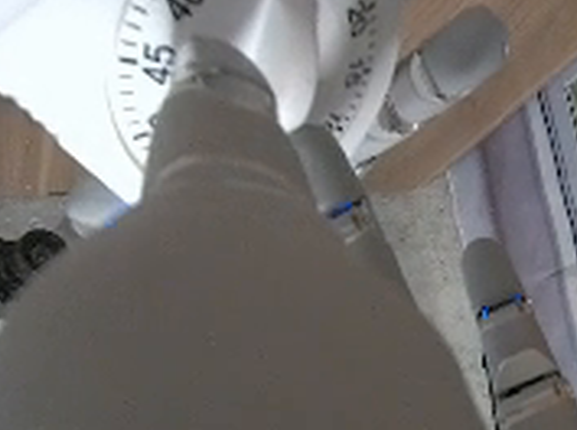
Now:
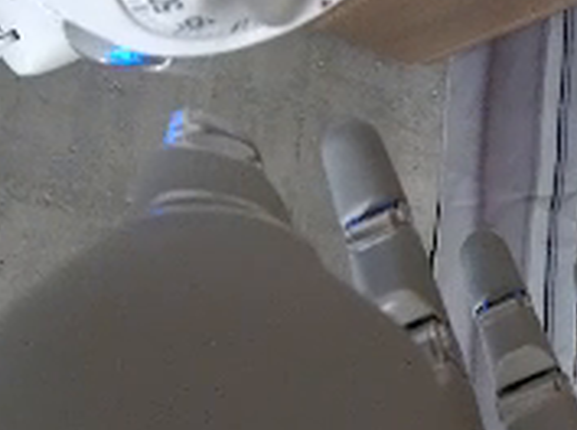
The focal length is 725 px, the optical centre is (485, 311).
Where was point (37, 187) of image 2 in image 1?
hidden
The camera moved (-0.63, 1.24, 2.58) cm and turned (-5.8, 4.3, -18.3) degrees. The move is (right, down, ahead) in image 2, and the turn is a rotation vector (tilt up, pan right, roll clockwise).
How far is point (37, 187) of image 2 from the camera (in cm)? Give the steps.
In image 1: hidden, so can't triangulate
Depth by eye ≈ 78.5 cm
